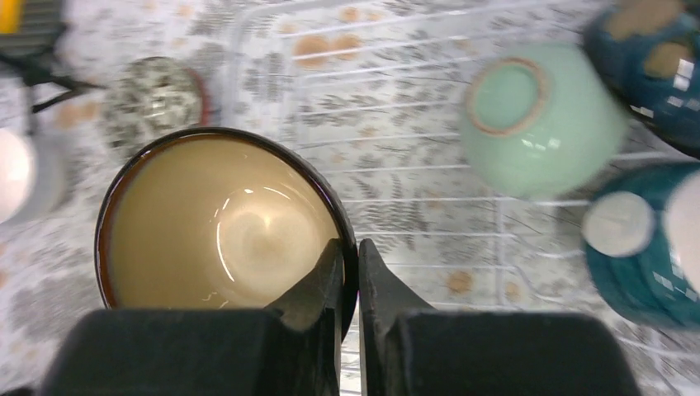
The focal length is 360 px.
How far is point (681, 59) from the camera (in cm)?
19.0
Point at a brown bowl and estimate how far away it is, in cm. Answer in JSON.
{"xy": [222, 214], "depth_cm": 17.6}
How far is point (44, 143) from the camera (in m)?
0.43
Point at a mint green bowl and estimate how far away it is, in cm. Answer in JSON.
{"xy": [543, 124], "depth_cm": 22.0}
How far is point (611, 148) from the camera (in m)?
0.23
